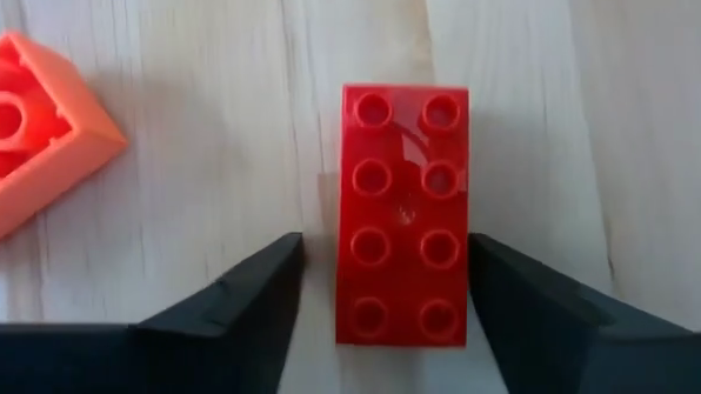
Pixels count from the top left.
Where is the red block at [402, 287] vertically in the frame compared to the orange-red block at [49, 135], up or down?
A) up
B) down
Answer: B)
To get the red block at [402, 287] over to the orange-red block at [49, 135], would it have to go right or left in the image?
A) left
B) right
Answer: A)
